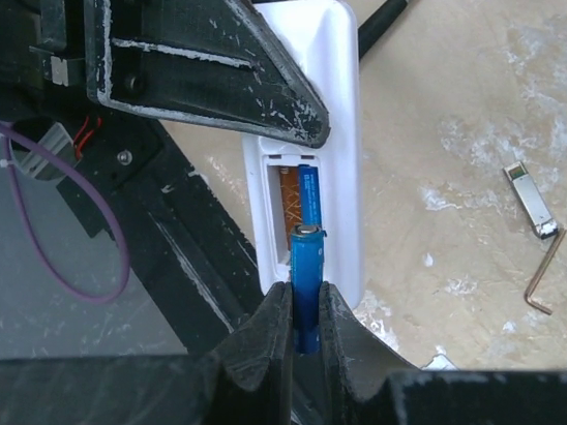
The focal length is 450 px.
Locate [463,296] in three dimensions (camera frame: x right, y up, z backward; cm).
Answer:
(13.8, -6.4, -33.5)

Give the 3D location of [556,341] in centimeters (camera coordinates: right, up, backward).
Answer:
(20.0, -9.5, -31.4)

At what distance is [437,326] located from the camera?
34.1 centimetres

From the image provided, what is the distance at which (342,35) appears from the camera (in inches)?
6.13

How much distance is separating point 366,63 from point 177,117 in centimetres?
23.6

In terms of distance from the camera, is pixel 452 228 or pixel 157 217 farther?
pixel 157 217

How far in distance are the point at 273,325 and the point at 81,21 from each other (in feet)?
0.425

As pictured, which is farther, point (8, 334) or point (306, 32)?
point (8, 334)

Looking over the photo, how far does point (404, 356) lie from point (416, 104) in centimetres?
19.8

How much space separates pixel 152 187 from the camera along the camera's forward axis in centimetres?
42.3

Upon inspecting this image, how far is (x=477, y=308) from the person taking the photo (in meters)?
0.332

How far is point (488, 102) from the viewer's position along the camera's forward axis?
32.9 cm

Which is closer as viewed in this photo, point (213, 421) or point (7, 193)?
point (213, 421)

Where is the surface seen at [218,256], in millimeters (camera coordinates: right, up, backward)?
(-56, -39, -402)

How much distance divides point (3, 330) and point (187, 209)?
0.246 metres

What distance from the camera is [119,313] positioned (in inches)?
17.03

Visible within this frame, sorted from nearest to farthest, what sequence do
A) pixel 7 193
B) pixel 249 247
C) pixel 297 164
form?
pixel 297 164 < pixel 249 247 < pixel 7 193

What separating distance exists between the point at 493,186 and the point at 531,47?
0.107 metres

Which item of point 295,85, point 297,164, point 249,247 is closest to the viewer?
point 295,85

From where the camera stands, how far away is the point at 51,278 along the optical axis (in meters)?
0.458

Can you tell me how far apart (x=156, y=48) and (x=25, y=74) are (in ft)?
0.723

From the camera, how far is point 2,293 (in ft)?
1.568

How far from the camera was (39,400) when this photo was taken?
1.27 inches
